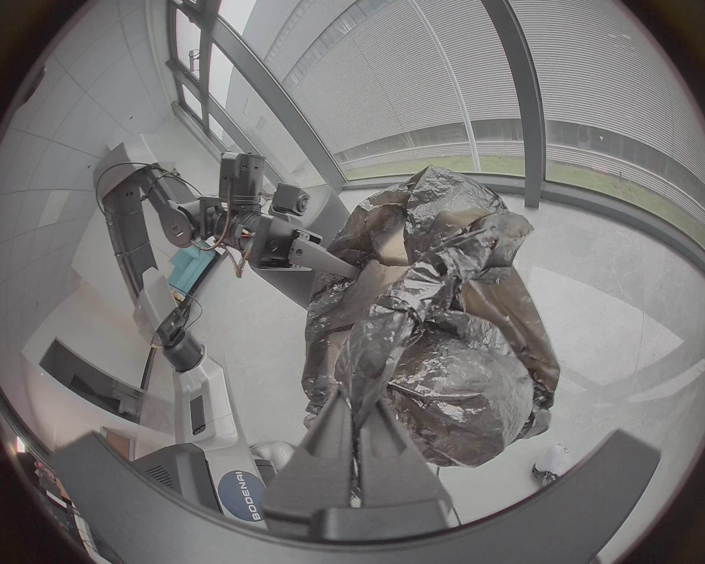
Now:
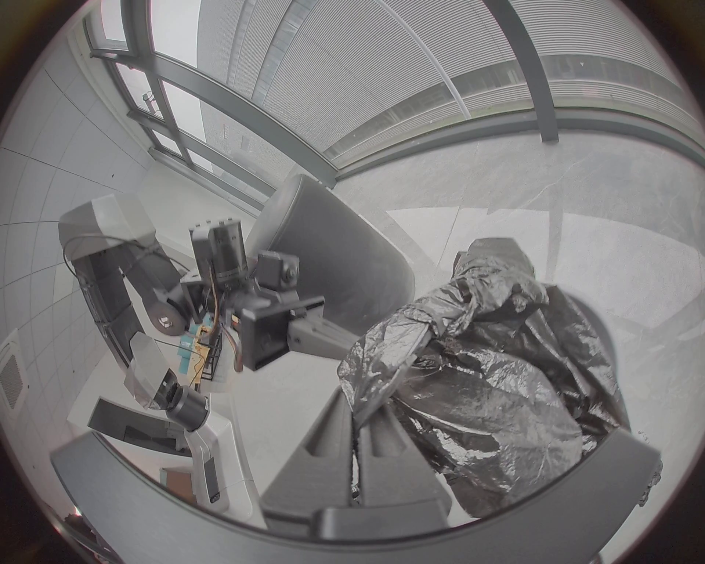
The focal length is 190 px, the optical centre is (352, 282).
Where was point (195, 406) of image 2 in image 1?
[192, 350]
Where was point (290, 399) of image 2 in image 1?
[257, 372]
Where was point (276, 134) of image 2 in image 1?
[297, 126]
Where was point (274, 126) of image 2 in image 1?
[297, 118]
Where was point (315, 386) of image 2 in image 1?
[285, 362]
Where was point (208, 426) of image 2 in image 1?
[201, 368]
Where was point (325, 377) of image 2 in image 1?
[296, 354]
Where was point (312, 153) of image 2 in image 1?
[324, 151]
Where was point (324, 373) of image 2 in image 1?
[295, 350]
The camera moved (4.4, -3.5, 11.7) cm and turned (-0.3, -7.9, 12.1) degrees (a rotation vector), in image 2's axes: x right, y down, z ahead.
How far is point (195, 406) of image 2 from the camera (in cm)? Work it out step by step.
In image 1: (192, 350)
Lens distortion: too large to triangulate
Estimated depth ≈ 28.8 cm
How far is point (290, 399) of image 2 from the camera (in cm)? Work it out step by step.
In image 1: (257, 372)
Lens distortion: too large to triangulate
Estimated depth ≈ 90.2 cm
